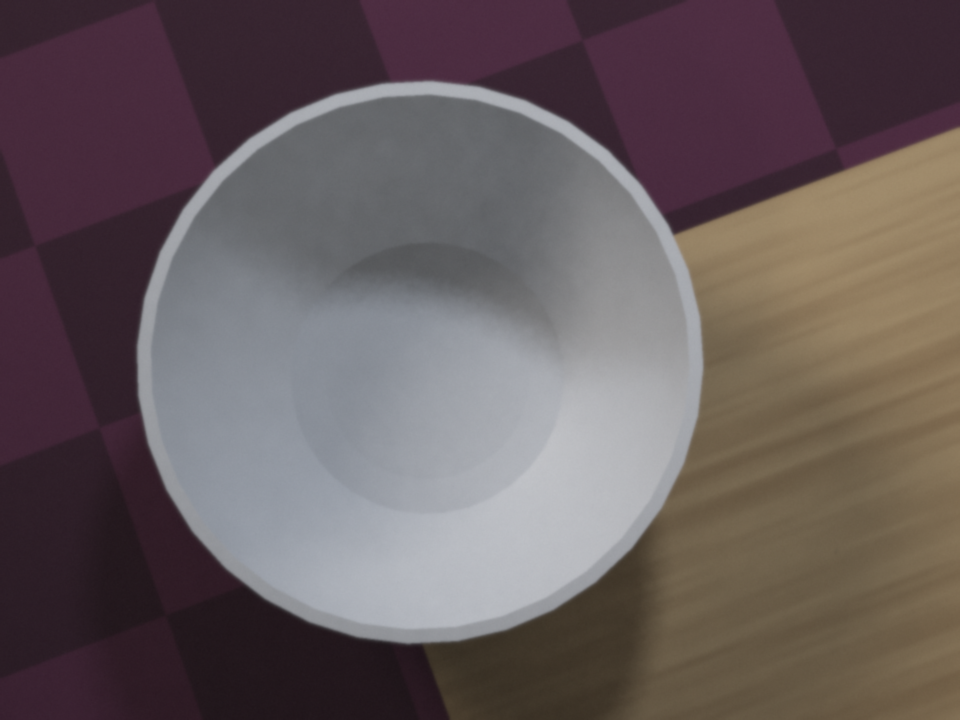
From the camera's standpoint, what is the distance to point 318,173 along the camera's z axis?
1.325ft

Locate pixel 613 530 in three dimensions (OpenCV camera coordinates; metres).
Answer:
(0.029, 0.037, 0.381)

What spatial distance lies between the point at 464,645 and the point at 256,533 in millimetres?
60

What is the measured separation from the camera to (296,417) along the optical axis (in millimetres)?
417

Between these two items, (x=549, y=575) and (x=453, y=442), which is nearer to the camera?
(x=549, y=575)

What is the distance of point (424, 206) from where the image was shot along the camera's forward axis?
16.39 inches

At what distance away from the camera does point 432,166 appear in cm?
40.9

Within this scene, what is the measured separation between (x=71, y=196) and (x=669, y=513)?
0.546ft

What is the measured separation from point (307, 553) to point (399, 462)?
0.114ft

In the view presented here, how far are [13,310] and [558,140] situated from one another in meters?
0.142

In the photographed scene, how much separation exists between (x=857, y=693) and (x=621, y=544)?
80mm

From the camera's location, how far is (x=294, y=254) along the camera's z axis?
413 mm

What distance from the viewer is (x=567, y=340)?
41.6cm

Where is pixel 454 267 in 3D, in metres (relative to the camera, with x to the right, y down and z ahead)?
(-0.006, -0.022, 0.421)

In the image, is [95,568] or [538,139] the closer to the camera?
[538,139]

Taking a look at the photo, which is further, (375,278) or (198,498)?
(375,278)

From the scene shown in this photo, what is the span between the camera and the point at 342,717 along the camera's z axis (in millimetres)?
413

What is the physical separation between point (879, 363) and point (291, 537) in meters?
0.147

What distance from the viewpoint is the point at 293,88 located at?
432mm

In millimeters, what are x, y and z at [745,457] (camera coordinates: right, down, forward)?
(64, 23, 418)

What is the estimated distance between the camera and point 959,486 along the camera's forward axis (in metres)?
0.417
